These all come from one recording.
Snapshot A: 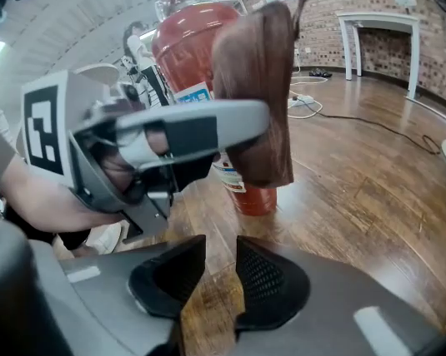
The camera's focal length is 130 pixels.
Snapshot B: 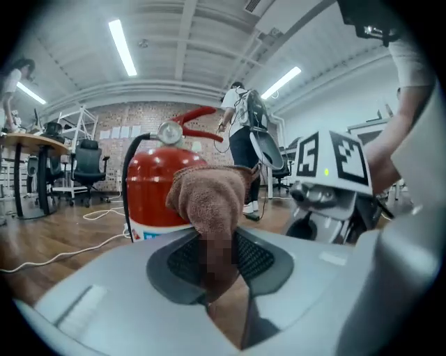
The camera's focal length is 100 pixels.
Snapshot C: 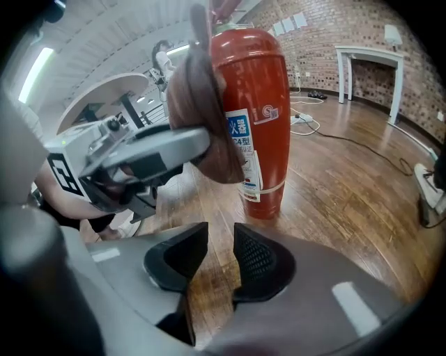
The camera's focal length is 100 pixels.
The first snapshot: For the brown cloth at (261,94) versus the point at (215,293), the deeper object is the point at (215,293).
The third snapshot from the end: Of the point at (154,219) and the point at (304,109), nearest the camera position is the point at (154,219).
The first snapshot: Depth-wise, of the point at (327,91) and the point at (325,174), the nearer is the point at (325,174).
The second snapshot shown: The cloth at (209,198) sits nine centimetres from the camera.
